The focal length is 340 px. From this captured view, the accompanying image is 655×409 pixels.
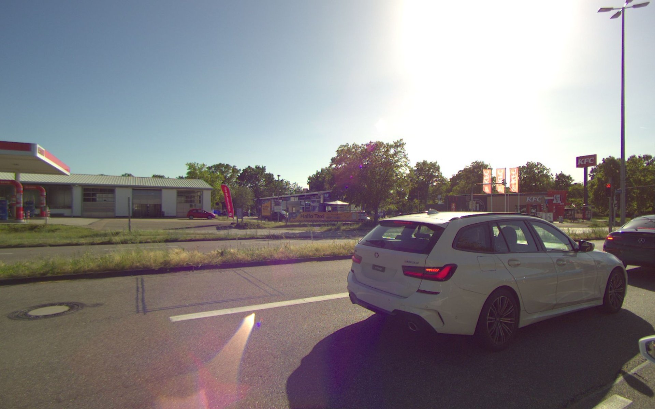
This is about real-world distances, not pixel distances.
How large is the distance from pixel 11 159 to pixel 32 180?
16787mm

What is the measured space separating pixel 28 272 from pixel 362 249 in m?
6.84

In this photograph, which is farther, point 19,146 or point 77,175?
point 77,175

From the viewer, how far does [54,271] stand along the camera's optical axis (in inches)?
266

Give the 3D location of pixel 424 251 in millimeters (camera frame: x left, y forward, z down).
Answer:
(-952, 3371, 428)

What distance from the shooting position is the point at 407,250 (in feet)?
11.8

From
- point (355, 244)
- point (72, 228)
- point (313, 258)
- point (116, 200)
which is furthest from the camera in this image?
point (116, 200)

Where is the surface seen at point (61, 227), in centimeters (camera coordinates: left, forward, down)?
(1900, 2381, 139)

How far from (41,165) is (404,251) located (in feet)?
141

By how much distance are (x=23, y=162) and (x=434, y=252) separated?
137 feet

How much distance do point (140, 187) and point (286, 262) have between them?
4978 centimetres

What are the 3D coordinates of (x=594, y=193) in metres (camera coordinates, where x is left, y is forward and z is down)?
(-46.83, 59.56, -2.24)

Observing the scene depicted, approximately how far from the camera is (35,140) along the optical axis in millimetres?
26235

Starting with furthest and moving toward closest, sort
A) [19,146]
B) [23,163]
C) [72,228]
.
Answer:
[23,163]
[19,146]
[72,228]

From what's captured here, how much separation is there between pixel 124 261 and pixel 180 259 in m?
1.15

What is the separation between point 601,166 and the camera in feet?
194

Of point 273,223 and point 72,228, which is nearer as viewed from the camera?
point 72,228

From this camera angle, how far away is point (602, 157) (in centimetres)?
5922

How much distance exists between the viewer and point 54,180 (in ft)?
147

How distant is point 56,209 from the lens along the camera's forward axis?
4512 cm

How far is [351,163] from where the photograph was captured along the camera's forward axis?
100 feet

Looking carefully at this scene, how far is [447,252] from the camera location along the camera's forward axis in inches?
136

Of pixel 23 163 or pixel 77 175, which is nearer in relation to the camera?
pixel 23 163
